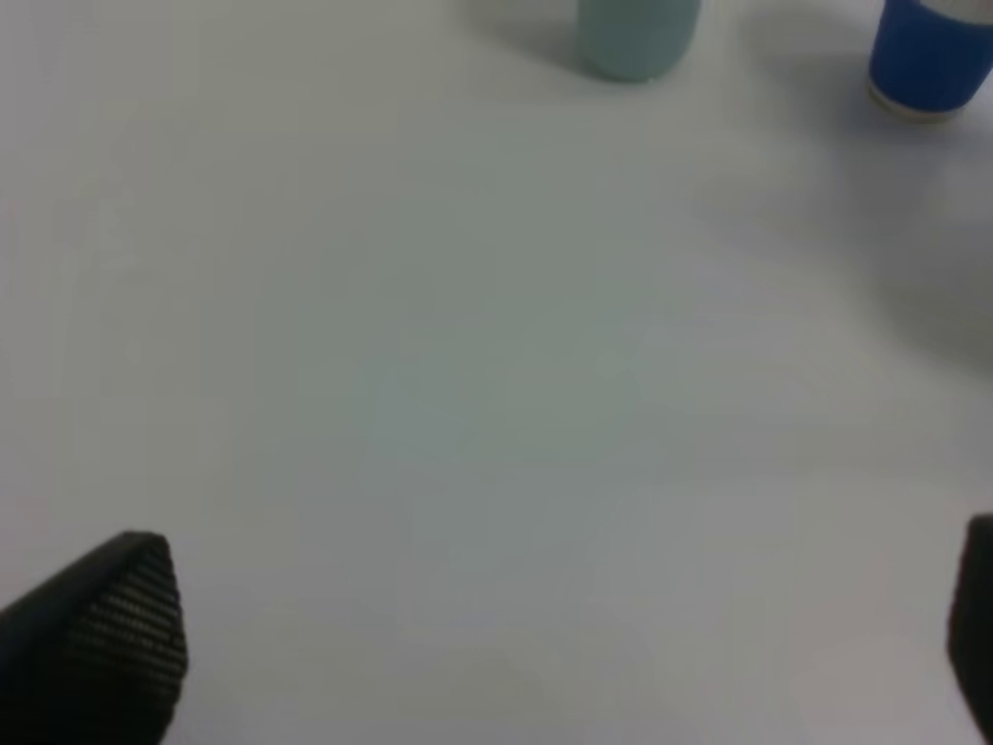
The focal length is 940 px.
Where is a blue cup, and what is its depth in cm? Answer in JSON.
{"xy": [931, 61], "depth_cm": 41.3}
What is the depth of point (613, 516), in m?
0.320
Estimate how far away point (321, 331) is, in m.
0.373
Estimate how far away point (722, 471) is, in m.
0.332
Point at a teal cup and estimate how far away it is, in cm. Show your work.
Location: (636, 36)
Opposite edges: (574, 41), (689, 41)
Apparent span = 689 − 574 = 115 px
Actual span ≈ 5.5 cm
Distance from the camera = focal length × actual span ÷ apparent span = 940 × 5.5 ÷ 115 = 45.0 cm
